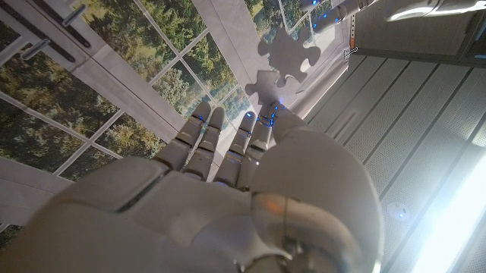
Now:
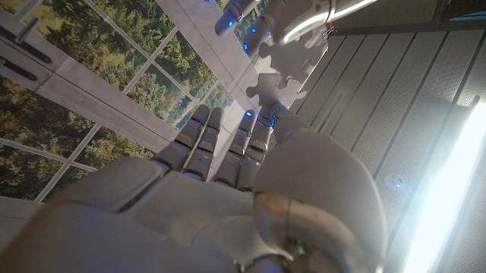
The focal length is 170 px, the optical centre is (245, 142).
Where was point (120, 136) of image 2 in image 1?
[139, 125]
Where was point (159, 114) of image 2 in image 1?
[179, 108]
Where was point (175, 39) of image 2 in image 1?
[204, 40]
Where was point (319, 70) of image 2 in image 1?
[335, 87]
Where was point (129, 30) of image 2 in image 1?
[164, 26]
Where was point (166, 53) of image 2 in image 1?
[194, 52]
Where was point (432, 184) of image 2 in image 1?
[436, 220]
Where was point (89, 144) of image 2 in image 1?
[111, 128]
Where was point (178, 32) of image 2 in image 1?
[208, 33]
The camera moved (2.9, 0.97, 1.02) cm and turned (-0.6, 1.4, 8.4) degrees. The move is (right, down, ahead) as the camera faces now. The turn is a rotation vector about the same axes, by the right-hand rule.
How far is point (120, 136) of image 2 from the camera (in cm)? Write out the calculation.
Match in image 1: (139, 125)
Lens distortion: small
With the camera's turn undone = (139, 125) rotated by (0.6, -1.4, -8.4) degrees = (132, 139)
Disparity in x = 132 − 120 = 12 px
Pixels from centre = 132 − 245 = -113 px
Depth = (focal length × move right − pixels from centre × move ahead) / disparity = (170 × 2.9 − (-113) × 1.02) / 12 = (493 − (-115.26)) / 12 = 608.26 / 12 = 50.7 cm
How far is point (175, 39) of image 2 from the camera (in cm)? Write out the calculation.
Match in image 1: (204, 40)
Lens distortion: small, but non-square pixels can throw off triangulation
Depth by eye ≈ 49.7 cm
